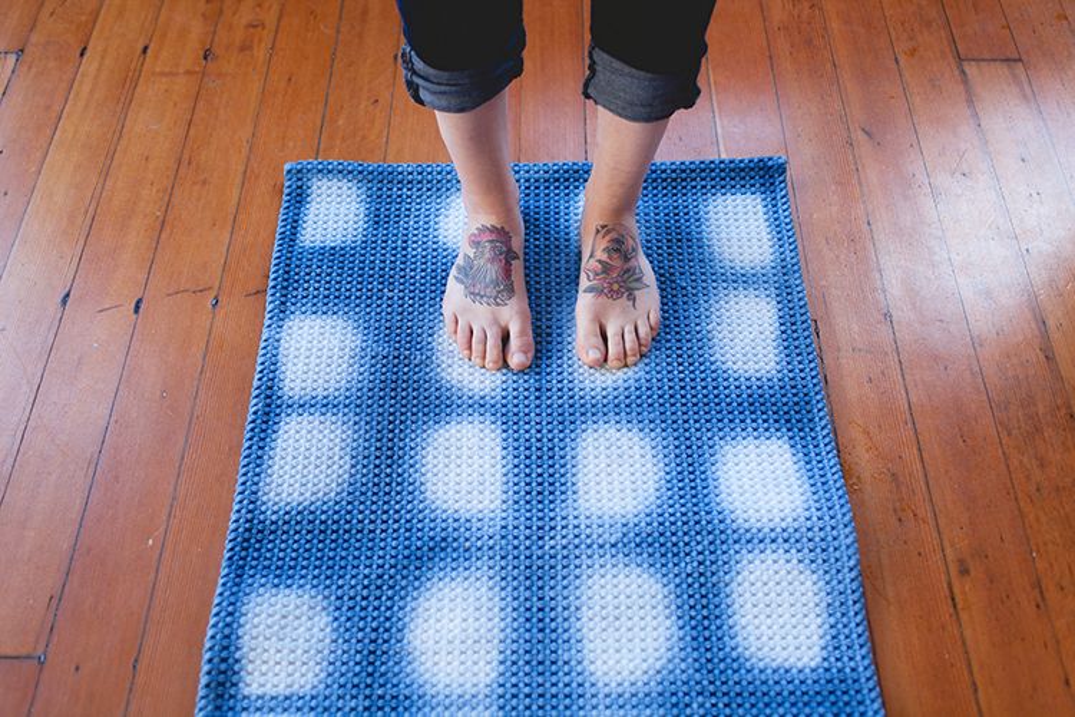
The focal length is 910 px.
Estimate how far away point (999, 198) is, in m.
1.36
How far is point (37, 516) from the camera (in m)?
1.15
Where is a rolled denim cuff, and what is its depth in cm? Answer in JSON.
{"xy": [459, 81], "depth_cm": 96.0}
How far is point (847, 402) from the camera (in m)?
1.22
